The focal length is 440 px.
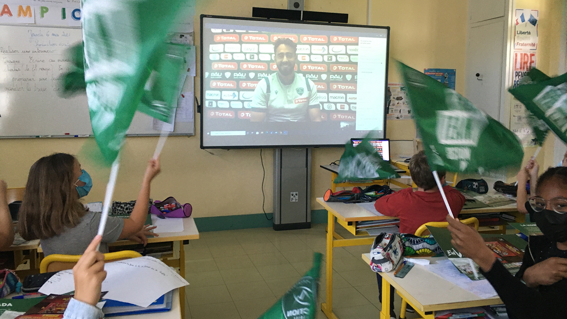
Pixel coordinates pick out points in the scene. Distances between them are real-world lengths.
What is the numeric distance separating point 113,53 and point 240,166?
4.13 metres

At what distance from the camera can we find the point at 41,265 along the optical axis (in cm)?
169

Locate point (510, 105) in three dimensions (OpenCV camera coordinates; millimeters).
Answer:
(2472, -588, 4762)

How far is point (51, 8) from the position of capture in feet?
12.8

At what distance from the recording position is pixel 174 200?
8.80ft

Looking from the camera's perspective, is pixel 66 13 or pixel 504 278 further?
pixel 66 13

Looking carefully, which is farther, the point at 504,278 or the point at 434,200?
the point at 434,200

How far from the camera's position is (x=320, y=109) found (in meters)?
4.71

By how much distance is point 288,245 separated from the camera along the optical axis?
4.23m

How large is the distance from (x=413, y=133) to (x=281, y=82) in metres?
1.84

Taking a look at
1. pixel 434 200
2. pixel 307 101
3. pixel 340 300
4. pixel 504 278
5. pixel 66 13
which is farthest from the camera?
pixel 307 101

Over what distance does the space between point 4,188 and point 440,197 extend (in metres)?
2.10

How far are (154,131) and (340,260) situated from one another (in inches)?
86.2

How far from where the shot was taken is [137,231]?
1989 mm

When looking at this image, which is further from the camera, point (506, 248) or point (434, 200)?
point (434, 200)

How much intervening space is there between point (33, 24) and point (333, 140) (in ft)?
10.1

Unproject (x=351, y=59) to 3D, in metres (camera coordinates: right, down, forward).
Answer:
(0.74, -1.08, 4.73)

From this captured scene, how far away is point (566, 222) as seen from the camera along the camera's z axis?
3.67 feet

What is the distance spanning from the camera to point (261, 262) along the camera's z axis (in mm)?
3771

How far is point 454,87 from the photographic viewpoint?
5.50m

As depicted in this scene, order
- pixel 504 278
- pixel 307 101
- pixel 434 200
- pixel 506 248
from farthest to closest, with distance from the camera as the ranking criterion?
pixel 307 101
pixel 434 200
pixel 506 248
pixel 504 278

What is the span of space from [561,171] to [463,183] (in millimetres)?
2235

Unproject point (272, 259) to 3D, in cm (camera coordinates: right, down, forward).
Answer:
(-10, 88, 386)
